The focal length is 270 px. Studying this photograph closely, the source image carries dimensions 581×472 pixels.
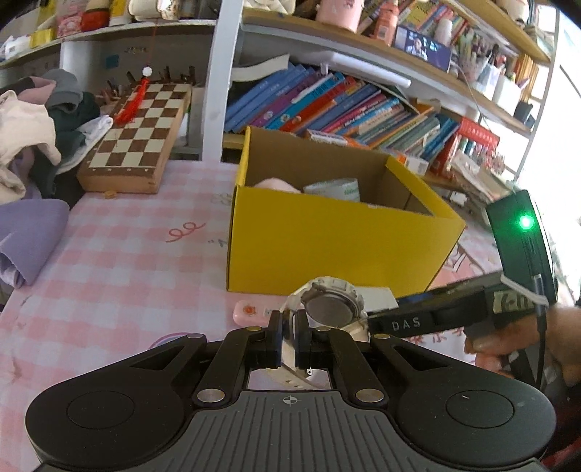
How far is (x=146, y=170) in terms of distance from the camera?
0.352m

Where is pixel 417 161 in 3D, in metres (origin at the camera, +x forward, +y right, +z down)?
(0.632, 0.331, -0.236)

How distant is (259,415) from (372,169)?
1.402 feet

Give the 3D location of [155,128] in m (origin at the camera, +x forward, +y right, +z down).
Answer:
(0.391, -0.235, -0.210)

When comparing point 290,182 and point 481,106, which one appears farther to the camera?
point 481,106

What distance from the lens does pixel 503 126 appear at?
2.272 feet

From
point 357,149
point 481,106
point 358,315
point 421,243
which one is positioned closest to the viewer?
point 358,315

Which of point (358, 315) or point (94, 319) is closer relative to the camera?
point (358, 315)

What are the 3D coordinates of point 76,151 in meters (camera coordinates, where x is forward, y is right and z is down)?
(0.324, -0.360, -0.165)

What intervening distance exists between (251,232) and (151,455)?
198 millimetres

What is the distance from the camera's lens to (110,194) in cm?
35.5

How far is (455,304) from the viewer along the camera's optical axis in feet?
0.478

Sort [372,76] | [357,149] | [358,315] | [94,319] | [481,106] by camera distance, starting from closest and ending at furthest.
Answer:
[358,315]
[94,319]
[357,149]
[372,76]
[481,106]

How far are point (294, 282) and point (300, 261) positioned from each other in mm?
28

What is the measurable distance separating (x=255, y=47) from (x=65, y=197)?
2.030 ft

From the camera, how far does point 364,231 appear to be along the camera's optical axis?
236 millimetres

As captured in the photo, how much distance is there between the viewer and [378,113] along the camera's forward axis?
0.586 meters

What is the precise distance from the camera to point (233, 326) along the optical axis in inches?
9.41

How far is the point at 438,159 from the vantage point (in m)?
0.693

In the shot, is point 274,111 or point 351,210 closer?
point 351,210

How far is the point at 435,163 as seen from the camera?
2.309 ft

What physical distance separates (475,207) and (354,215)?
0.593 m

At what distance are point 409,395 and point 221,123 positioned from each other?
21.37 inches
